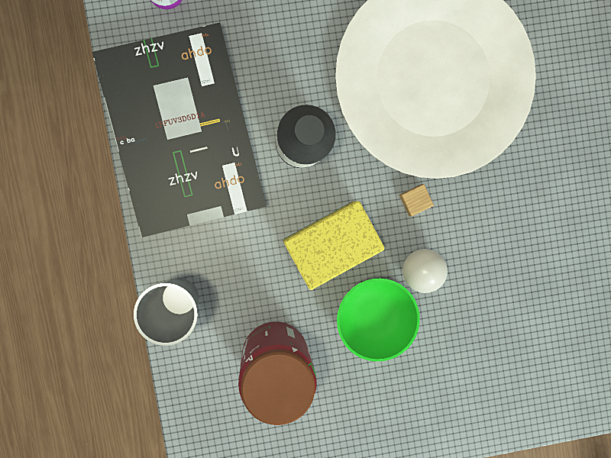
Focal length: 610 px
The jar at <276, 374> is at a depth of 61.8 centimetres.
The cup at <167, 311> is at a depth of 74.0 centimetres.
The bowl at <378, 320> is at a depth of 76.7 centimetres.
The ball at <425, 270> is at a depth of 71.8 centimetres.
The point at <96, 105> is at a depth of 135.6 centimetres.
